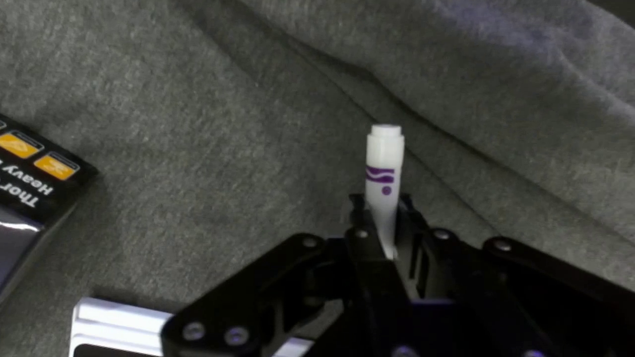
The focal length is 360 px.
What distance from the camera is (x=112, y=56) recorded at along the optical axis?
6.71 inches

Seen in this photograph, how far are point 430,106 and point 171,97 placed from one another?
4.81 inches

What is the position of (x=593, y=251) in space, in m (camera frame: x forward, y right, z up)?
(0.207, 0.156, -0.040)

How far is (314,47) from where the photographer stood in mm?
152

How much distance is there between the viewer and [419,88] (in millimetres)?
160

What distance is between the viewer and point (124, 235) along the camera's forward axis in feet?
0.644

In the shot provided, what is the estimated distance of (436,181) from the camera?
0.193m

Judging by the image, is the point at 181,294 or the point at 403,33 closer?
the point at 403,33

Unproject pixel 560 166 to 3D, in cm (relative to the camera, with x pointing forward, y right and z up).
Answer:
(17.9, 11.9, 0.7)

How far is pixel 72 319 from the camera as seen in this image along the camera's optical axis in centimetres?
20.9

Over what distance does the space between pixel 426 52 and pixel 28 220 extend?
171mm

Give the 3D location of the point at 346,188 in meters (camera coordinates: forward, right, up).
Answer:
(0.193, 0.016, -0.004)

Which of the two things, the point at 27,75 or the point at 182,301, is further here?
the point at 182,301

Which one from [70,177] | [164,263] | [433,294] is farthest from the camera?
[164,263]

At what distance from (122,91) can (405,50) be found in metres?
0.132

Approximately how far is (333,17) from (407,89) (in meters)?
0.044

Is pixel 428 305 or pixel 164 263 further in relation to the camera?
pixel 164 263

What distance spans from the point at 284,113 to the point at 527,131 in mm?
115

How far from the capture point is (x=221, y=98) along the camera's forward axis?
0.582ft

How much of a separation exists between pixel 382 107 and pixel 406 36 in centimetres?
3.9

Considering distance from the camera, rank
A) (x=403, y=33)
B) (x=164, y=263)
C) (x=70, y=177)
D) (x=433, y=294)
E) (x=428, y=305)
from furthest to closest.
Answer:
(x=164, y=263) > (x=70, y=177) > (x=403, y=33) > (x=433, y=294) > (x=428, y=305)

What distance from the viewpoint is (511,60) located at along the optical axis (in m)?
0.151

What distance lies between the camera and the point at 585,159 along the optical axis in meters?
0.177
